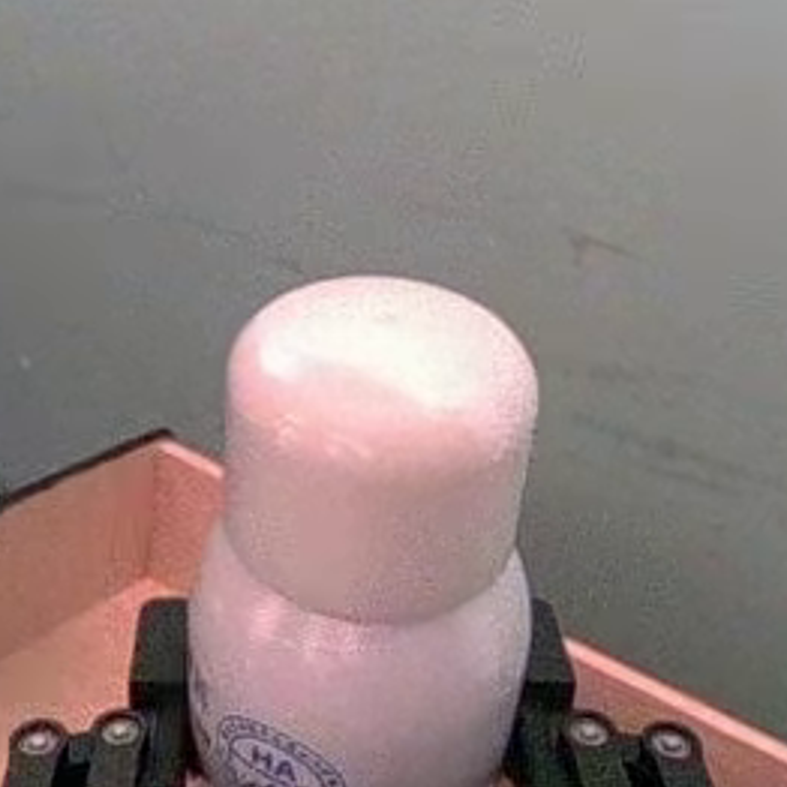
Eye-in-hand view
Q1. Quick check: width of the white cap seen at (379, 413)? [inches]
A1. 1.2 inches.

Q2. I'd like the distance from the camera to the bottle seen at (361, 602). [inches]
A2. 4.8 inches.

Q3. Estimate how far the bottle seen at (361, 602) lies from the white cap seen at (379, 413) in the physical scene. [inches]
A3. 0.8 inches.

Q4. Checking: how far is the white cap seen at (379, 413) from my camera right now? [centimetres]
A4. 11.4 centimetres.

